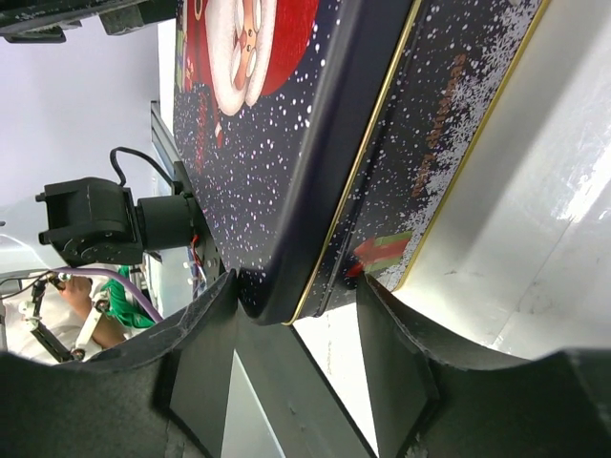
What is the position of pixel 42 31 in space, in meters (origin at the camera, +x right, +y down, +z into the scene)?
(-0.120, -0.091, 0.170)

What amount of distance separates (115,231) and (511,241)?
351mm

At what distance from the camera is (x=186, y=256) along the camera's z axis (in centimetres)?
53.9

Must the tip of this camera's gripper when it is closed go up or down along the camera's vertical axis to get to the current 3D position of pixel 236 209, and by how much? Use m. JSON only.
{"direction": "up", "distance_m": 0.028}

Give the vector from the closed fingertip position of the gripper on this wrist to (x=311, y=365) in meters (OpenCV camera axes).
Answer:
(0.007, 0.069, 0.098)

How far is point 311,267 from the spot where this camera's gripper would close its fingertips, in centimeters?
3.5

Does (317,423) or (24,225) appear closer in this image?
(317,423)

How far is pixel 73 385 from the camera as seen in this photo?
44 mm

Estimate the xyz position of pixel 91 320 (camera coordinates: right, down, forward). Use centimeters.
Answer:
(-79.7, 33.9, 138.9)

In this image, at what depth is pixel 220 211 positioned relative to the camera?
6.19 inches

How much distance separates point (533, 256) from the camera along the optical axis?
0.113 m

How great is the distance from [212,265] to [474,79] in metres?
0.339

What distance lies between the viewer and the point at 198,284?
0.484 metres

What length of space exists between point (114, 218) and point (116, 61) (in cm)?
35.3

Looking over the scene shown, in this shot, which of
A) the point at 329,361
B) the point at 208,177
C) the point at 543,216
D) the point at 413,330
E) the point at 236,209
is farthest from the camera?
the point at 329,361

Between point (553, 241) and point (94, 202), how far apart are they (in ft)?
1.252

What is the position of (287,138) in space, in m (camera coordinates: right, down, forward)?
(-0.004, -0.024, 0.098)

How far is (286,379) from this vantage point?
11.15 inches

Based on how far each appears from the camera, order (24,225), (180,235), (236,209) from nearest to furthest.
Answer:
1. (236,209)
2. (24,225)
3. (180,235)

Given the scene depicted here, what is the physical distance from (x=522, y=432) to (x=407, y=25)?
75 millimetres

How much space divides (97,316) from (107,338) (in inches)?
6.03

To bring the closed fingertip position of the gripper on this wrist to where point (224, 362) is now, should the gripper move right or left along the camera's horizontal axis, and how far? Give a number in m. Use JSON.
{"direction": "left", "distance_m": 0.021}

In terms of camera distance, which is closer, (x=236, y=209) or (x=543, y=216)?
(x=543, y=216)

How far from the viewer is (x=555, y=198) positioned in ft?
0.347

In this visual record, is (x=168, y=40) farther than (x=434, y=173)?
Yes

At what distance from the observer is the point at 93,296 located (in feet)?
4.493

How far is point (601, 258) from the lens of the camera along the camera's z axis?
98mm
